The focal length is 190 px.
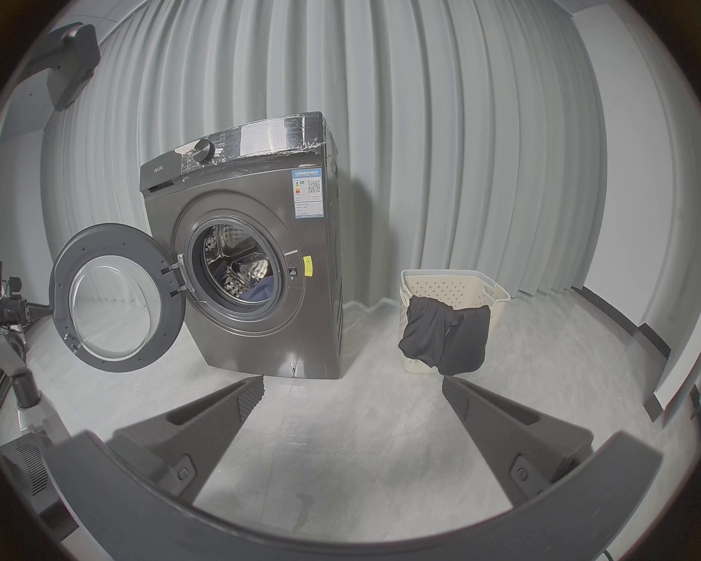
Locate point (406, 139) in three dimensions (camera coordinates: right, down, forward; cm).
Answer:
(27.5, -68.1, 79.3)

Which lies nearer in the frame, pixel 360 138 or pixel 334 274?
pixel 334 274

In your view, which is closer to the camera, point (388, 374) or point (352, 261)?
point (388, 374)

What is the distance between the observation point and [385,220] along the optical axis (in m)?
0.987

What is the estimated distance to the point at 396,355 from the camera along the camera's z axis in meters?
0.821

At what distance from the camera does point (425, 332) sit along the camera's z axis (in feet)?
1.801

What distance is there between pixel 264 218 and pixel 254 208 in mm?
36

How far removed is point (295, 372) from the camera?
67.2 centimetres

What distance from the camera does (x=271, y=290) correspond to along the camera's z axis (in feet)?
2.270

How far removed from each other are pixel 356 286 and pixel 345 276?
0.329 feet

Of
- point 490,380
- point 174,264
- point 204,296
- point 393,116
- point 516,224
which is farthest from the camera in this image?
point 516,224

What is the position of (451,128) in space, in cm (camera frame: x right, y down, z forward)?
(49.4, -73.6, 72.5)

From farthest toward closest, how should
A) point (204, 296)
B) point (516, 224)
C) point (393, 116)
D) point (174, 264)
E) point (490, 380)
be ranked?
point (516, 224)
point (393, 116)
point (490, 380)
point (204, 296)
point (174, 264)

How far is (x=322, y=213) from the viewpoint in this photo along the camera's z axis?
0.426m

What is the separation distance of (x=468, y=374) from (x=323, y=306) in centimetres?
66.5

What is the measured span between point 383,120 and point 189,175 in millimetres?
836

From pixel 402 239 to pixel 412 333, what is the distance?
588mm

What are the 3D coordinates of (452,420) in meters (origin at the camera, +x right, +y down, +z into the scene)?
(0.345, 0.470, 0.521)

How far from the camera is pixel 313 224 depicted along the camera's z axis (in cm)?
43.6

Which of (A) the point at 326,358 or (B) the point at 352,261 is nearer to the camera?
(A) the point at 326,358

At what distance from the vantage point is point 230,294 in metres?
0.623

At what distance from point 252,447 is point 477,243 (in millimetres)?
1381

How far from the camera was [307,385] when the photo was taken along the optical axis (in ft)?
2.236
